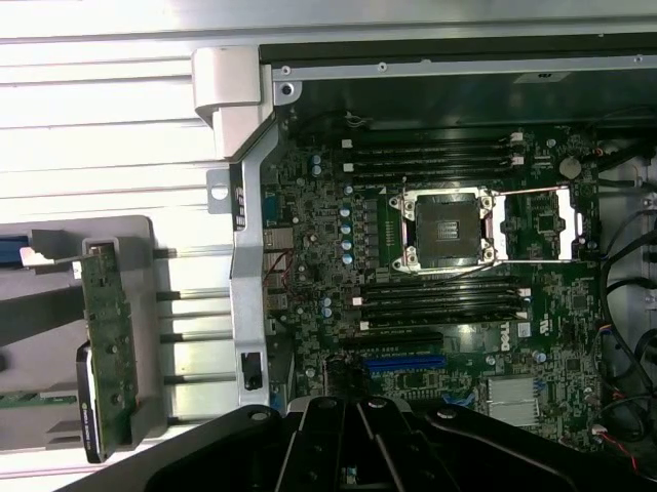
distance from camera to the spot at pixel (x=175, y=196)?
37.0 centimeters

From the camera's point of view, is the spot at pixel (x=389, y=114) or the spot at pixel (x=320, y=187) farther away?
the spot at pixel (x=320, y=187)

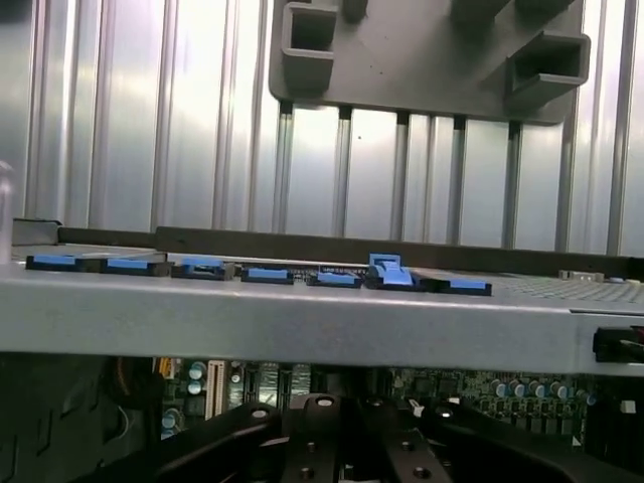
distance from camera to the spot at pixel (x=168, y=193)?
25.5 centimeters

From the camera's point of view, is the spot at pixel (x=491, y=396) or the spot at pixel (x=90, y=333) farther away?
the spot at pixel (x=491, y=396)

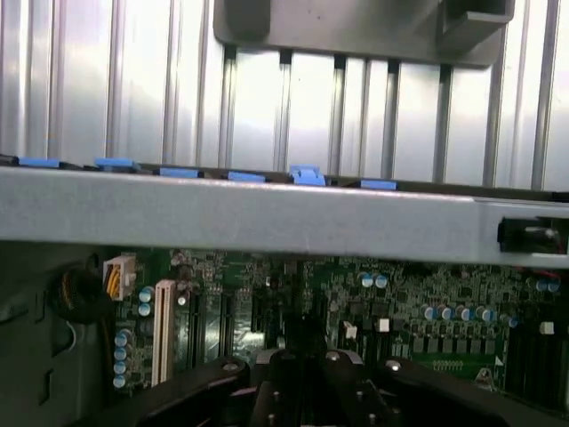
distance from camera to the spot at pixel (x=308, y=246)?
8.5 centimeters

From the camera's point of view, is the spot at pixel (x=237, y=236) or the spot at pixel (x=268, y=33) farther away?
the spot at pixel (x=268, y=33)

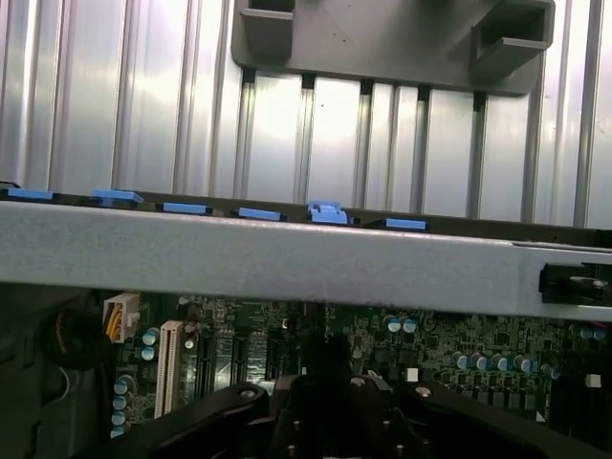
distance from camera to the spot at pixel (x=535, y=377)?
23.8 centimeters

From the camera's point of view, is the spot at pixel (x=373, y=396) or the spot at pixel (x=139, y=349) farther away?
the spot at pixel (x=139, y=349)

